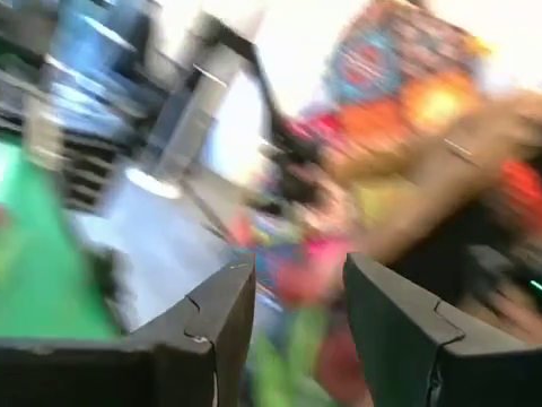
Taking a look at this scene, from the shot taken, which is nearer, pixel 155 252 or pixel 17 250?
pixel 17 250

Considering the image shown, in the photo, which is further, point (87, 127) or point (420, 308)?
point (87, 127)

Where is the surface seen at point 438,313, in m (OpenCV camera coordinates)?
(0.031, 0.021, 0.069)

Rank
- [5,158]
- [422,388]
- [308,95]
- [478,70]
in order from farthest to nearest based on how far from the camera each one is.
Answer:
[308,95]
[478,70]
[5,158]
[422,388]

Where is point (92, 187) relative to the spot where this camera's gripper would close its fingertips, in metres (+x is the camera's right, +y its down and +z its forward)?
(-0.469, -0.063, 0.816)

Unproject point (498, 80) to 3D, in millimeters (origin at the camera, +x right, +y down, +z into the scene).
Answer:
(1038, -560, 1695)

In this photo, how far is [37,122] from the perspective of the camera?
0.716 m

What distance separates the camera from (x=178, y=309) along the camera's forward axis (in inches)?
2.70

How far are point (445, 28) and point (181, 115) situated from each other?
1.775 meters

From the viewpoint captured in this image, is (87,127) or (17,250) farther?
(87,127)

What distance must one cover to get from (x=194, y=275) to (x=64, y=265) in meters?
1.716

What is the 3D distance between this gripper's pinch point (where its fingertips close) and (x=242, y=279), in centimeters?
2.9

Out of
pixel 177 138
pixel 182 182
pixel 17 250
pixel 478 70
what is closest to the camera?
pixel 17 250

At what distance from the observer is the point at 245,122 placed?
3.593 m

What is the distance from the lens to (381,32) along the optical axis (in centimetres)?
184.4

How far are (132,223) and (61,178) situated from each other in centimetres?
149.0

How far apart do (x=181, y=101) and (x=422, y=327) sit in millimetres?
2816

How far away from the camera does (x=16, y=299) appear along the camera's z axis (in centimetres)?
43.6

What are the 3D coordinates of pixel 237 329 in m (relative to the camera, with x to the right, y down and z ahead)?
(-0.007, 0.028, 0.080)

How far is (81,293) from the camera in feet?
1.636

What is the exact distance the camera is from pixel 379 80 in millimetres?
1858

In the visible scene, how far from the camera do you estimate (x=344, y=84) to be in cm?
193.0

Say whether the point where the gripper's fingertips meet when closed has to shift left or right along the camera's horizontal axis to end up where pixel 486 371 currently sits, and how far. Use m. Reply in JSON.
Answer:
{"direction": "right", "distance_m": 0.021}

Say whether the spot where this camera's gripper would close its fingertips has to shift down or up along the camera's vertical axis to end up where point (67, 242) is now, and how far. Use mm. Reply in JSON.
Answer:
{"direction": "down", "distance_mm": 42}

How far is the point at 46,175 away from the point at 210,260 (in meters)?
1.788

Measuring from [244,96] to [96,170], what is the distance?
2.837m

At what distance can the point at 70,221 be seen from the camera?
2.013 feet
